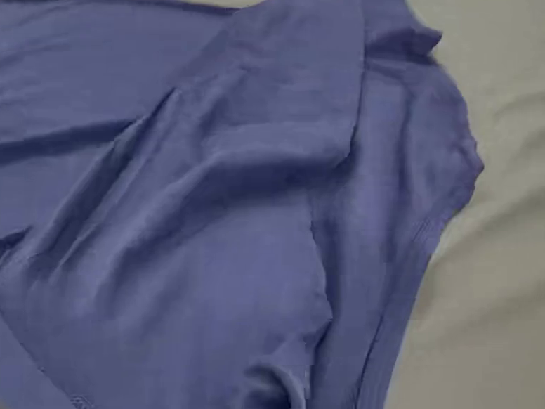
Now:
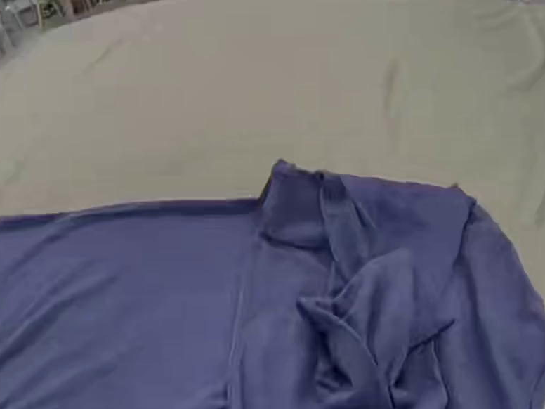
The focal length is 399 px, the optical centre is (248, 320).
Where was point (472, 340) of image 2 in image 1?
[393, 141]
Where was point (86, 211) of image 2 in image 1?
out of view
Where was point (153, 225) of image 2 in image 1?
[145, 7]
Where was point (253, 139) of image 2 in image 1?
out of view
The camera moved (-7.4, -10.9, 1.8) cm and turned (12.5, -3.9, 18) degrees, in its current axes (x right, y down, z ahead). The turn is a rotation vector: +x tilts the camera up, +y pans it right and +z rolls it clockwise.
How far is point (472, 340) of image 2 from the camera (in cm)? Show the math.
In image 1: (393, 141)
Lens distortion: too large to triangulate
Depth ≈ 25.6 cm
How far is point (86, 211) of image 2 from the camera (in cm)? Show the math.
In image 1: out of view, so can't triangulate
Depth ≈ 39.8 cm
